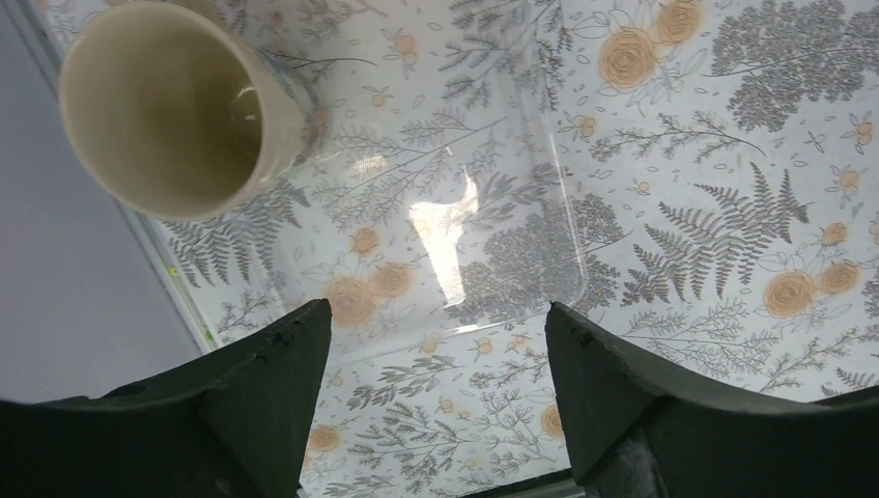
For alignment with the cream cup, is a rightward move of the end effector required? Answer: No
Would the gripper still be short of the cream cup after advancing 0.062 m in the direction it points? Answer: Yes
